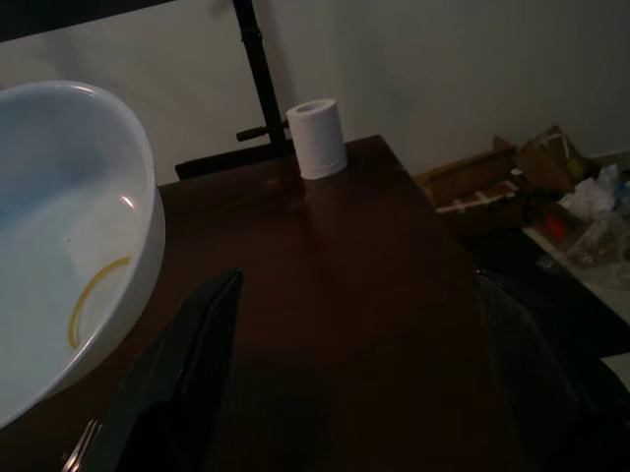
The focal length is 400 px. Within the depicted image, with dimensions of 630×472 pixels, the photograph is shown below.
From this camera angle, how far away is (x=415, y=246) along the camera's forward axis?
353mm

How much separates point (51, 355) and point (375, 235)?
0.917 ft

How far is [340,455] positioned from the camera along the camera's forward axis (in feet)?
0.665

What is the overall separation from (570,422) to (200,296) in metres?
0.075

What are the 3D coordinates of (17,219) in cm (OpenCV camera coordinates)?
(-14.7, -0.6, 19.8)

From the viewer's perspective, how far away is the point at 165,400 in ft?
0.212

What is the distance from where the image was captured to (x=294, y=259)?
37.7cm

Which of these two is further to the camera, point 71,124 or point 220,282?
point 71,124

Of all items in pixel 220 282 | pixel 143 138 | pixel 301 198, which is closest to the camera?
pixel 220 282

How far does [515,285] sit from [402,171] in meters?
0.418

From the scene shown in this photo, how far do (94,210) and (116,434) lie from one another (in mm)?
161

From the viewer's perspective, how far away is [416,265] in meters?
0.328

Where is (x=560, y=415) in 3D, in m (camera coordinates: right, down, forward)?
(0.044, 0.033, 0.071)

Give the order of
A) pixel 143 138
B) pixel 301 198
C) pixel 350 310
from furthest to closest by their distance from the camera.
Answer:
pixel 301 198, pixel 350 310, pixel 143 138

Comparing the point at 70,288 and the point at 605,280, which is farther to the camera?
the point at 605,280

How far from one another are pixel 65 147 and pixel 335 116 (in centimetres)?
38.3

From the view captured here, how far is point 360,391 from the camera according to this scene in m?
0.234

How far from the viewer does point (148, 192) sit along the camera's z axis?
5.17 inches

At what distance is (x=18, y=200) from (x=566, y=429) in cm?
23.5

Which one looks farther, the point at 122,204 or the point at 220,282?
the point at 122,204

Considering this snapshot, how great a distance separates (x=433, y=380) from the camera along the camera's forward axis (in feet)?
0.757

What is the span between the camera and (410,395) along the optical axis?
226 mm

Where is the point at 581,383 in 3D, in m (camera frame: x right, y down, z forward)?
(0.046, 0.026, 0.068)
